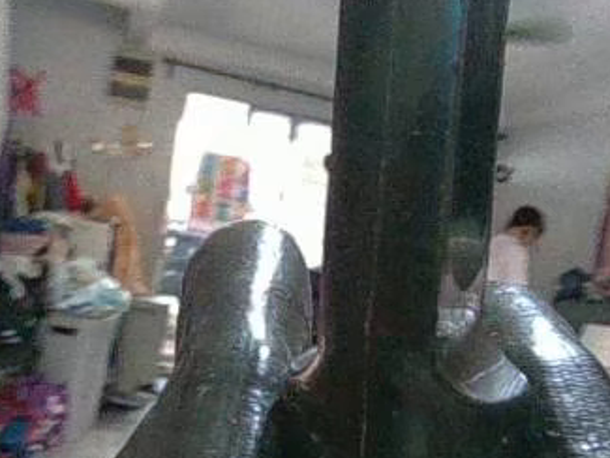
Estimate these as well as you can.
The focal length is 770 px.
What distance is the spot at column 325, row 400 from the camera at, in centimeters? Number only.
6.4

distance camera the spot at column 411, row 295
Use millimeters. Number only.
62

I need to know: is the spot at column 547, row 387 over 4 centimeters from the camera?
yes

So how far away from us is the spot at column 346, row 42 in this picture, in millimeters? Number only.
66

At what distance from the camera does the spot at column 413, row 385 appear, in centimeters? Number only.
6.1

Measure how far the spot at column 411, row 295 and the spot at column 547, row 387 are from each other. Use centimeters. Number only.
1.8

